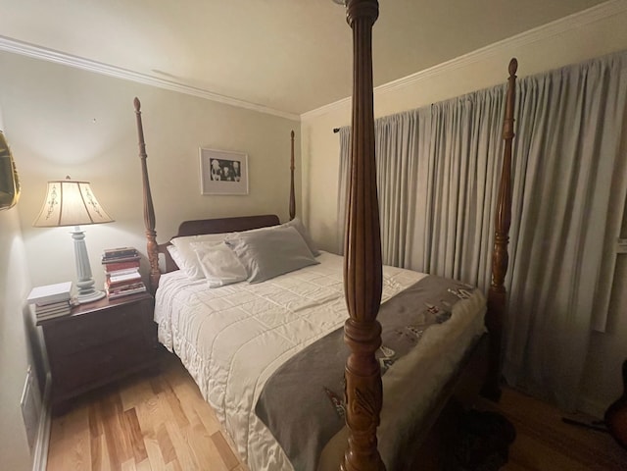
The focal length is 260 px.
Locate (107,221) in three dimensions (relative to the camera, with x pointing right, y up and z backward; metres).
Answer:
(-1.39, 0.10, -1.72)

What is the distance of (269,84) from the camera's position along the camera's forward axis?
2.31 meters

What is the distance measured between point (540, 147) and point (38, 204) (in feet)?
10.9

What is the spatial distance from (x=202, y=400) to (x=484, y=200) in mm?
2410

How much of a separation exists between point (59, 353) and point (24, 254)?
701 millimetres

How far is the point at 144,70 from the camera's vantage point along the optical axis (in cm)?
200

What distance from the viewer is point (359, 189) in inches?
21.8

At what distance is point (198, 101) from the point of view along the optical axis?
240 cm

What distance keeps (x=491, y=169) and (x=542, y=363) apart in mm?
1354

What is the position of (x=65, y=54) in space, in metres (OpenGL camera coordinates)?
(-1.70, 1.24, -1.75)

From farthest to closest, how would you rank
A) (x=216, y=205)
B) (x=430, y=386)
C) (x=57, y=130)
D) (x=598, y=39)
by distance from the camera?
(x=216, y=205)
(x=57, y=130)
(x=598, y=39)
(x=430, y=386)

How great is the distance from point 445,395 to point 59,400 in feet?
7.14

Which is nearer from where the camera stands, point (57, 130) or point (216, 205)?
point (57, 130)

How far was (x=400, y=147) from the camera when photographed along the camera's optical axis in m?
2.31

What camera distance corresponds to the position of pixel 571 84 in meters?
1.50

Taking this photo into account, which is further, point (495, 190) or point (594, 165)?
point (495, 190)

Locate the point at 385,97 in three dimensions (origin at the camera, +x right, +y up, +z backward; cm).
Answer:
(69, 131, -243)

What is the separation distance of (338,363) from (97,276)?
81.5 inches

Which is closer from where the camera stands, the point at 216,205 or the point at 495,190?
the point at 495,190

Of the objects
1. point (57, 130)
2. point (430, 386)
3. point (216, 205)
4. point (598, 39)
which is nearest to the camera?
point (430, 386)

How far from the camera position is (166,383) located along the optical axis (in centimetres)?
186

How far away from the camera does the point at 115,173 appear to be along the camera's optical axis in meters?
2.02

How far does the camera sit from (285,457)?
30.6 inches
